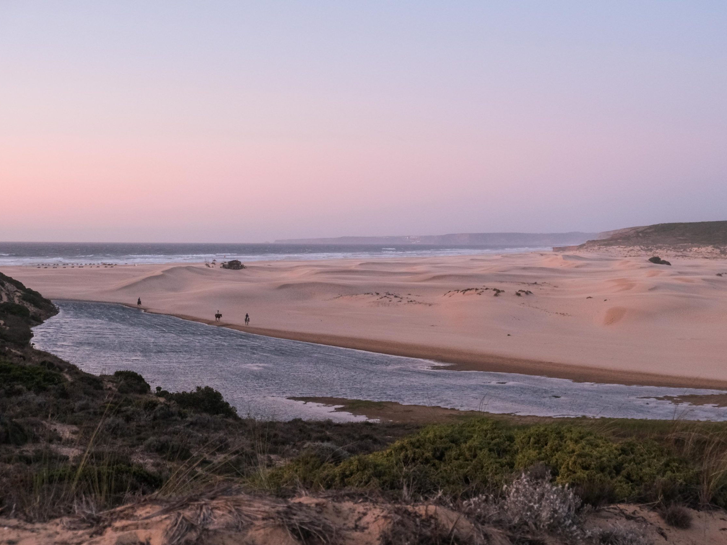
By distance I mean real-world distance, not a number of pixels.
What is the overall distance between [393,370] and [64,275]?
47.0 meters

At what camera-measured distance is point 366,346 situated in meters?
25.7

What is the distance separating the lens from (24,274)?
184 feet

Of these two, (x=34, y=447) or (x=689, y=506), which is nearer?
(x=689, y=506)

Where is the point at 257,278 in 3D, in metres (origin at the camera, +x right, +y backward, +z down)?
(-11.08, -58.38, 0.61)

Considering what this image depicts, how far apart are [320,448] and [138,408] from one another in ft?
15.2

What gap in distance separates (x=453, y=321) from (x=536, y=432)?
27009mm

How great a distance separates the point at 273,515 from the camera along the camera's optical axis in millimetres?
3391

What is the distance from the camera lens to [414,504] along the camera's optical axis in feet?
12.8

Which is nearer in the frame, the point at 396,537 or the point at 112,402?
the point at 396,537

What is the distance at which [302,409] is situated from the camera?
15001mm

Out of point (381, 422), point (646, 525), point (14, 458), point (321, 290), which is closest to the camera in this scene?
point (646, 525)

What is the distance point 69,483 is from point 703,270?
71852 mm

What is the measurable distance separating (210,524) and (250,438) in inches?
267

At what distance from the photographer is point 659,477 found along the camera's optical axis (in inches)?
192

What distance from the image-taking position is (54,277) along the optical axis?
178 feet

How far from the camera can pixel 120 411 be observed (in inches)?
418

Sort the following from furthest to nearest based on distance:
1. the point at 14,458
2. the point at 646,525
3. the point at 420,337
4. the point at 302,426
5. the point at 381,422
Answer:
the point at 420,337
the point at 381,422
the point at 302,426
the point at 14,458
the point at 646,525

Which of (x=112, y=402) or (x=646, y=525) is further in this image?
(x=112, y=402)

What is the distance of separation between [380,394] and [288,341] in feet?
34.0

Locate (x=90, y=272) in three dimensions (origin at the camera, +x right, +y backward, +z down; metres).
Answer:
(-28.38, -58.13, 0.03)

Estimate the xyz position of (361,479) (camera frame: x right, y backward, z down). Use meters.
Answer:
(-0.02, -4.62, 1.71)

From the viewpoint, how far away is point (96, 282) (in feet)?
173
